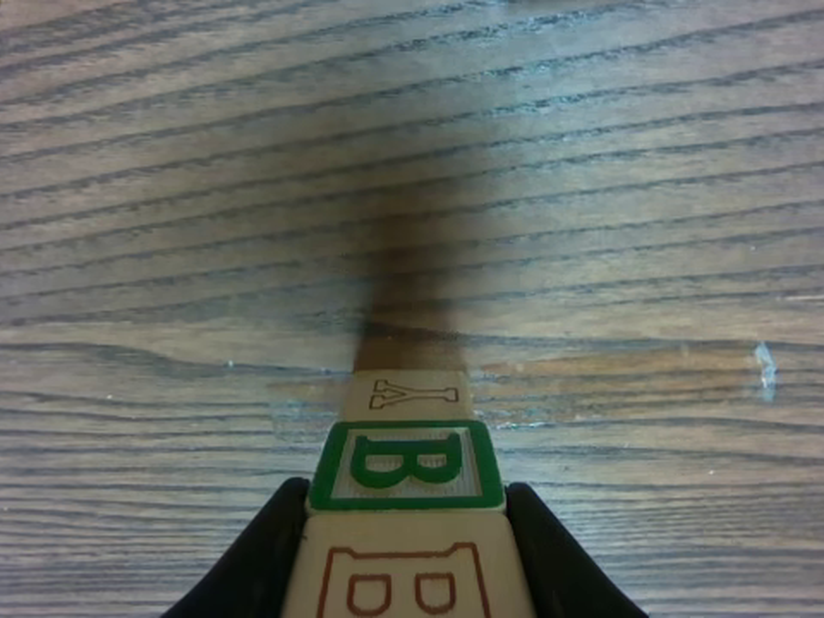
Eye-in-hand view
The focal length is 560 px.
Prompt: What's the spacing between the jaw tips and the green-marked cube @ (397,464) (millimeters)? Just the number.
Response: 11

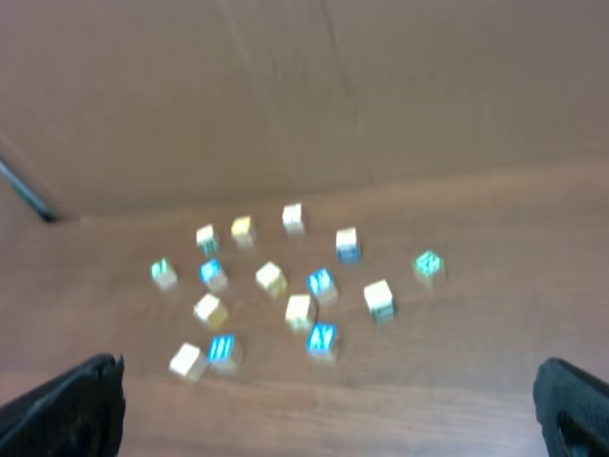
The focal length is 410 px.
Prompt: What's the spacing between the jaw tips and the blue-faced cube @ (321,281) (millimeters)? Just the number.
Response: 449

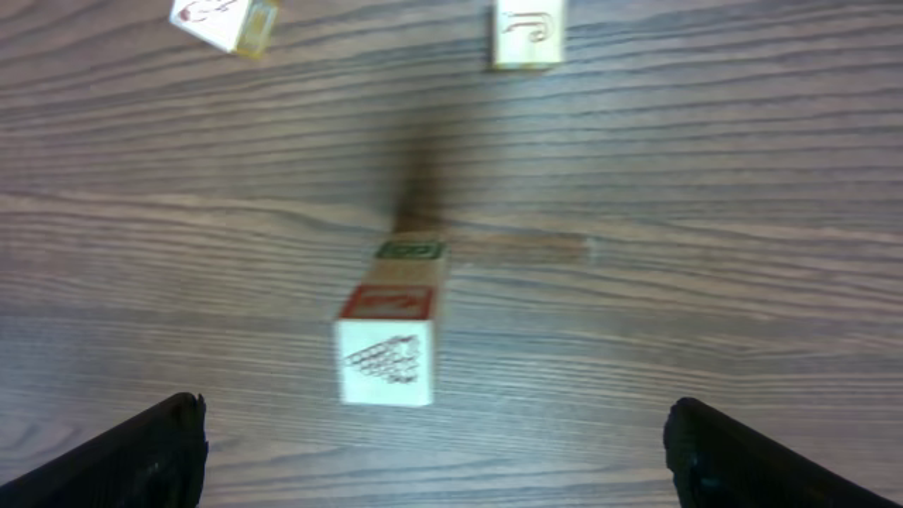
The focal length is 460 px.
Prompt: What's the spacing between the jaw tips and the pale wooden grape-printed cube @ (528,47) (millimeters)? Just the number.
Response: 164

